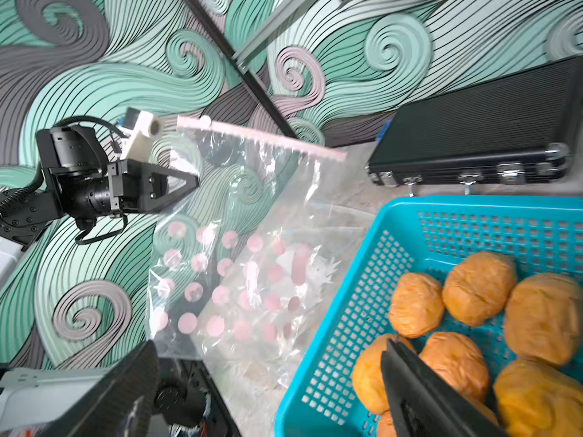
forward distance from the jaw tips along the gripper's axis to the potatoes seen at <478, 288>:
16.5 cm.
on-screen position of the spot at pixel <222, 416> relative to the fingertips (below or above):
Below.
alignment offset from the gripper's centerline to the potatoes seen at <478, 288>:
24.4 cm to the right / 11.3 cm down.
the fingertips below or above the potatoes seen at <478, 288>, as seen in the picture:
Below.
